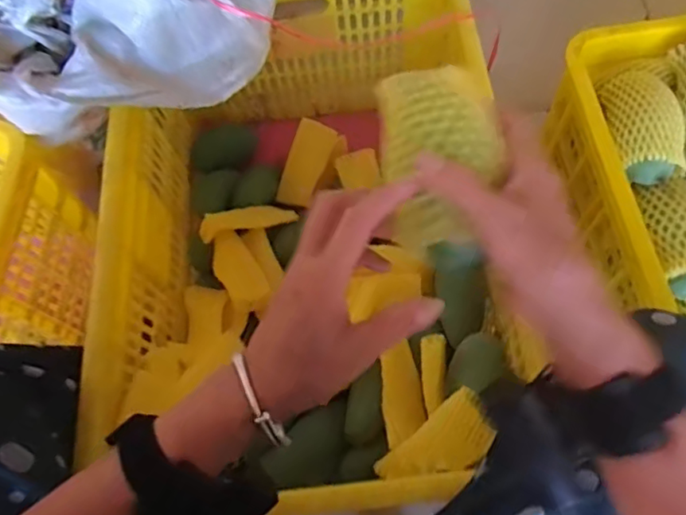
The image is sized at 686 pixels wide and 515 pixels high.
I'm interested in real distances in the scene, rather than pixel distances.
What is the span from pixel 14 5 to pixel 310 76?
0.416 metres

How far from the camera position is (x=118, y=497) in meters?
0.322

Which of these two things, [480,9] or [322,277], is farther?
[480,9]

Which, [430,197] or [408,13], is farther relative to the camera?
[408,13]

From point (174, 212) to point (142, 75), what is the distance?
20.6 centimetres

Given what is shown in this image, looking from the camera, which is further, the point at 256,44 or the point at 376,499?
the point at 256,44

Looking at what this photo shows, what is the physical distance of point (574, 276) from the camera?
0.944 feet

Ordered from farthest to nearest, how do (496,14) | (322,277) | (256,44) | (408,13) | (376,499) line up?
1. (496,14)
2. (408,13)
3. (256,44)
4. (376,499)
5. (322,277)

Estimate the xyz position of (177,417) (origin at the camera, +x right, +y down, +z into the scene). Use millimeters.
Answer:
(-91, 88, 331)

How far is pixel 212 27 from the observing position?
59.8 cm

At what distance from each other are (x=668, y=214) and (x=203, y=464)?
1.549 feet

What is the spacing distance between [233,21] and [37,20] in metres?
0.199

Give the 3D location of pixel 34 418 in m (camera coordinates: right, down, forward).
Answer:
(-0.246, 0.127, 0.480)

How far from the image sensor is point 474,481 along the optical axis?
458 mm

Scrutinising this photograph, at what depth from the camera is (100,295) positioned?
55.8 centimetres

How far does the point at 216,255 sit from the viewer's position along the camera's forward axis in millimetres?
756

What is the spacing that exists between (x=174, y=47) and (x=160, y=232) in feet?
0.717

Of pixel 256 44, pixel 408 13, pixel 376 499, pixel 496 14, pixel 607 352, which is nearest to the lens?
pixel 607 352

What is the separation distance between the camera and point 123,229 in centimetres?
59.5

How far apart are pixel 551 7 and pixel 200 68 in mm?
1411

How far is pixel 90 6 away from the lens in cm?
58.4

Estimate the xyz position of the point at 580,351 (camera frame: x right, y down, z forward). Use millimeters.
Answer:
(119, 47, 292)

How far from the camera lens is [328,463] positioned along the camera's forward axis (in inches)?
25.30
